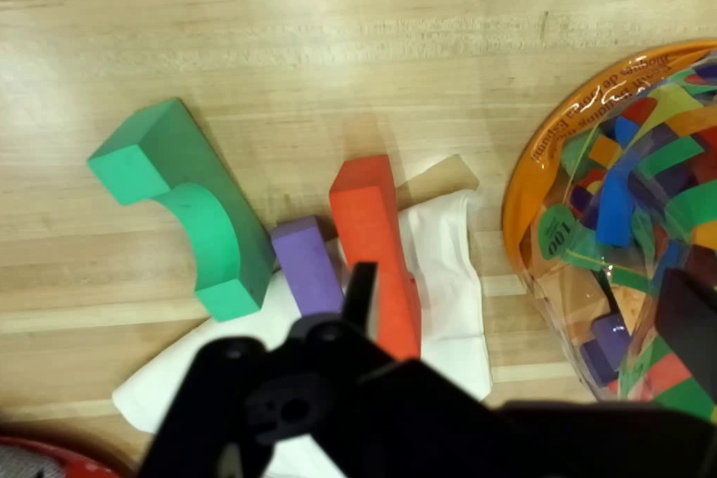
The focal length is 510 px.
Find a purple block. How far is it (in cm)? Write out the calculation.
Location: (297, 241)
Edges: (285, 276), (330, 260)
Size in the image = √((330 - 285)² + (276 - 260)²) = 48 px
Physical size ≈ 3.7 cm
Depth = focal length · physical size / size in the image = 510 · 3.7 / 48 = 39.3 cm
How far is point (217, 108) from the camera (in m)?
0.376
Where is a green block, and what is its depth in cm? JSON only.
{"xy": [155, 162], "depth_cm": 31.7}
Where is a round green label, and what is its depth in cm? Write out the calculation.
Location: (558, 220)
Edges: (556, 205), (556, 256)
Size in the image = 256 - 205 = 51 px
Physical size ≈ 3.8 cm
Depth = focal length · physical size / size in the image = 510 · 3.8 / 51 = 38.0 cm
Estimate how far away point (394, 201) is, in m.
0.375
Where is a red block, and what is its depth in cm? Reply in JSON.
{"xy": [362, 190], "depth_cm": 33.7}
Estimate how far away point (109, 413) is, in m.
0.556
